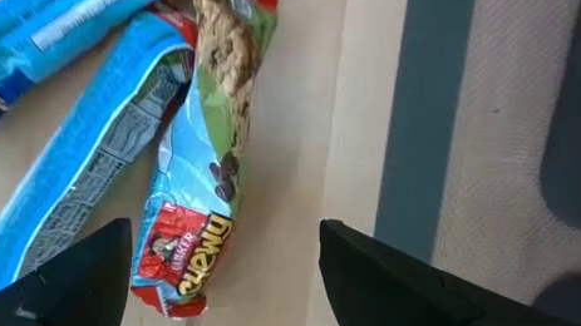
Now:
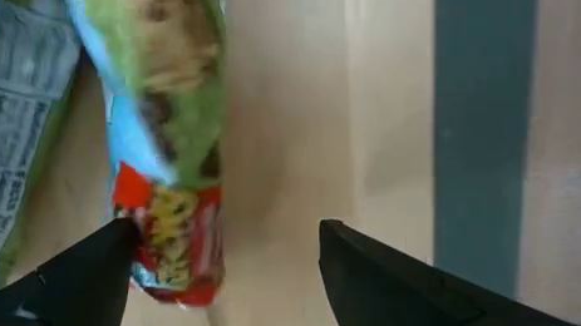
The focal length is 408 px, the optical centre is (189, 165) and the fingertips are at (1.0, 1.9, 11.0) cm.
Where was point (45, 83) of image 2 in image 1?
[127, 151]
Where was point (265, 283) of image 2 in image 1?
[231, 315]
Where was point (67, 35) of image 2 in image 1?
[152, 124]
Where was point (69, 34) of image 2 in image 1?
[154, 123]
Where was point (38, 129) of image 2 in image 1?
[110, 180]
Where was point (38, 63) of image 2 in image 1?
[128, 137]
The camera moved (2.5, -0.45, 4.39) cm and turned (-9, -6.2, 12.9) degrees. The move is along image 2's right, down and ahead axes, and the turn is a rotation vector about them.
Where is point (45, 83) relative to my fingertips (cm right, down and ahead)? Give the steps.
In image 1: (127, 151)
Lens distortion: small
Corrected for the turn = (127, 151) rotated by (9, 6.2, -12.9) degrees = (162, 96)
Disparity in x = 162 - 45 = 117 px
Pixels from centre = 162 - 189 = -27 px
Depth = (focal length * move right - pixels from centre * move ahead) / disparity = (408 * 2.5 - (-27) * 4.39) / 117 = (1020 - (-118.53)) / 117 = 1138.53 / 117 = 9.7 cm
Right of the camera = (x - centre x) * depth / focal length = (45 - 189) * 9.7 / 408 = -3.4 cm
Down from the camera = (y - centre y) * depth / focal length = (83 - 165) * 9.7 / 408 = -1.9 cm
Offset = (right, down, depth) - fingertips = (-3.4, -1.9, 9.7) - (1.0, 1.9, 11.0) = (-4.4, -3.8, -1.3) cm
Between the fingers? no
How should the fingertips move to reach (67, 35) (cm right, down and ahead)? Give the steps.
In image 1: (152, 124)
Lens distortion: small
Corrected for the turn = (152, 124) rotated by (9, 6.2, -12.9) degrees = (180, 63)
Disparity in x = 180 - 67 = 113 px
Pixels from centre = 180 - 189 = -9 px
Depth = (focal length * move right - pixels from centre * move ahead) / disparity = (408 * 2.5 - (-9) * 4.39) / 113 = (1020 - (-39.51)) / 113 = 1059.51 / 113 = 9.4 cm
Right of the camera = (x - centre x) * depth / focal length = (67 - 189) * 9.4 / 408 = -2.8 cm
Down from the camera = (y - centre y) * depth / focal length = (35 - 165) * 9.4 / 408 = -3.0 cm
Offset = (right, down, depth) - fingertips = (-2.8, -3.0, 9.4) - (1.0, 1.9, 11.0) = (-3.8, -4.9, -1.6) cm
Between the fingers? no
